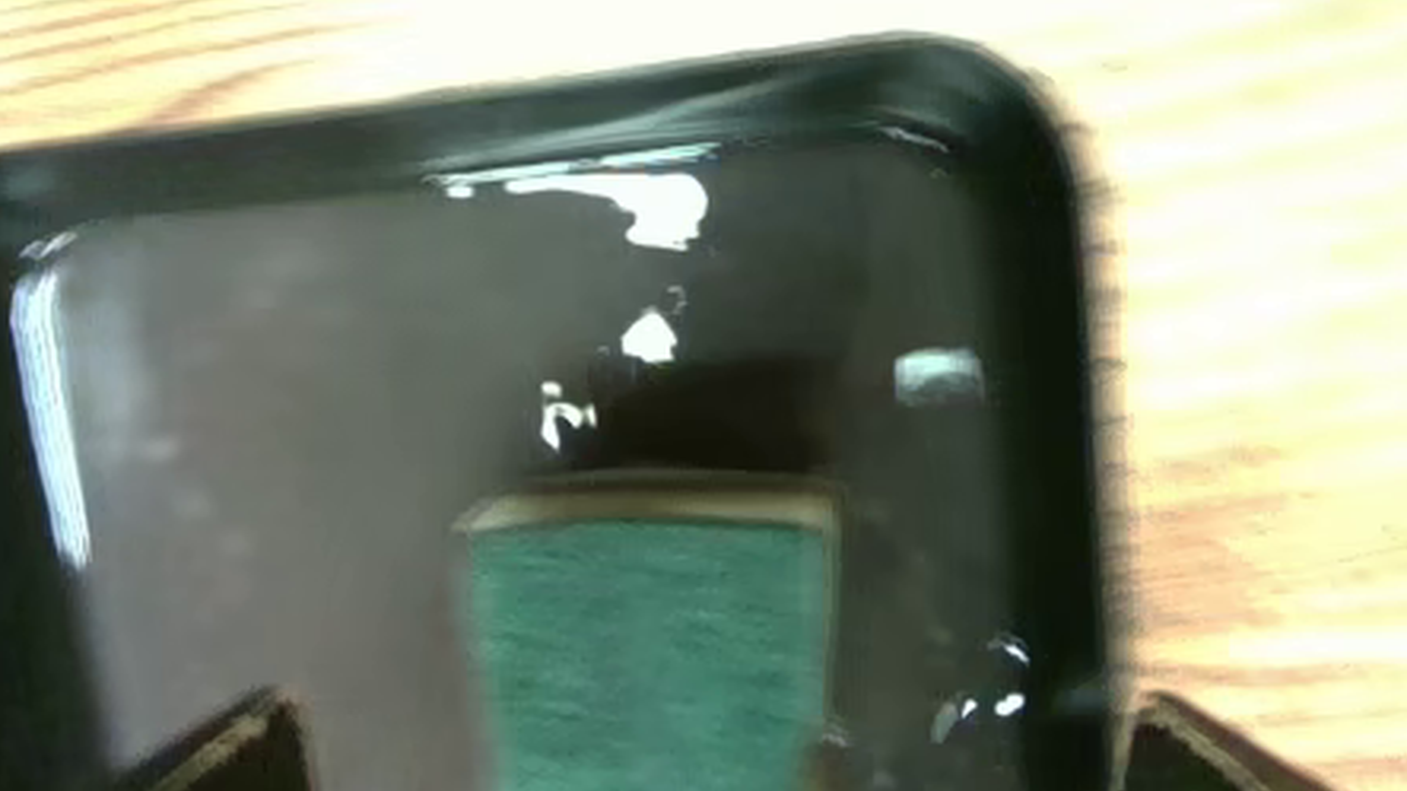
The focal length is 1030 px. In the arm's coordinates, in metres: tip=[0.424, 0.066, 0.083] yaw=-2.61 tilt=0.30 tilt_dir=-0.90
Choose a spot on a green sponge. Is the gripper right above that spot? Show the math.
Green sponge: pixel (652, 582)
Going straight down, the gripper lands at: (731, 552)
Offset right in the picture ≈ -0.012 m
Offset up in the picture ≈ -0.005 m
Picture right, in the arm's axes = (cos(yaw), sin(yaw)) = (cos(-2.61), sin(-2.61)) = (-0.862, -0.507)
Picture up, in the arm's axes = (-sin(yaw), cos(yaw)) = (0.507, -0.862)
Move = offset right × picture right + offset up × picture up = -0.012 × (-0.862, -0.507) + (-0.005) × (0.507, -0.862) = (0.008, 0.010) m
New position = tip + move = (0.424, 0.066) + (0.008, 0.010) = (0.432, 0.076) m
Distance to move = √(0.008² + 0.010²) = 0.013 m
Lined up (within 0.02 m)? 0.013 < 0.02, so yes
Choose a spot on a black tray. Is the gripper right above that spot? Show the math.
Black tray: pixel (195, 354)
Going straight down, the gripper lands at: (731, 552)
Offset right in the picture ≈ -0.099 m
Offset up in the picture ≈ 0.026 m
Picture right, in the arm's axes = (cos(yaw), sin(yaw)) = (cos(-2.61), sin(-2.61)) = (-0.862, -0.507)
Picture up, in the arm's axes = (-sin(yaw), cos(yaw)) = (0.507, -0.862)
Move = offset right × picture right + offset up × picture up = -0.099 × (-0.862, -0.507) + 0.026 × (0.507, -0.862) = (0.099, 0.028) m
New position = tip + move = (0.424, 0.066) + (0.099, 0.028) = (0.523, 0.094) m
Distance to move = √(0.099² + 0.028²) = 0.103 m
Lined up (within 0.02 m)? 0.103 ≥ 0.02, so no
